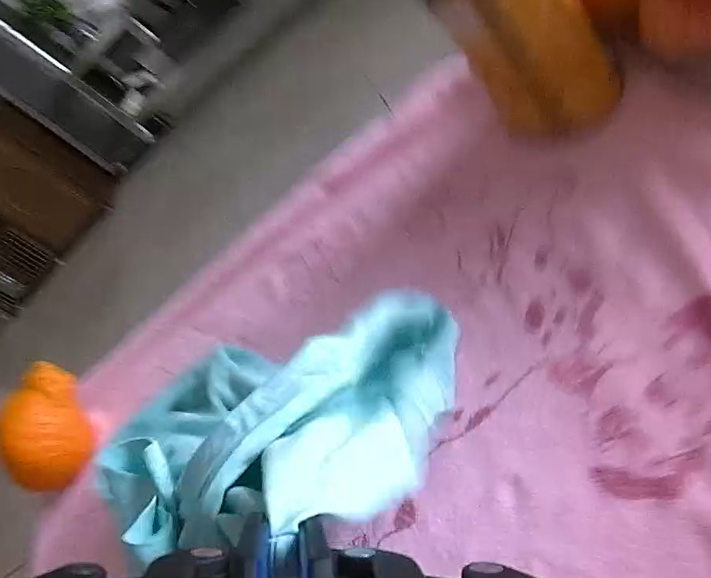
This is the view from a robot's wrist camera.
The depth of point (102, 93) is 2.03 m.
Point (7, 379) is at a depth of 2.04 m.
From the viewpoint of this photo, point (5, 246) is 2.13 m away.
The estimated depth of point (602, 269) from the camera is 0.27 m.
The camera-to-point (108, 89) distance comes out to 2.04 m.
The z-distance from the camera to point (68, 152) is 2.10 m.
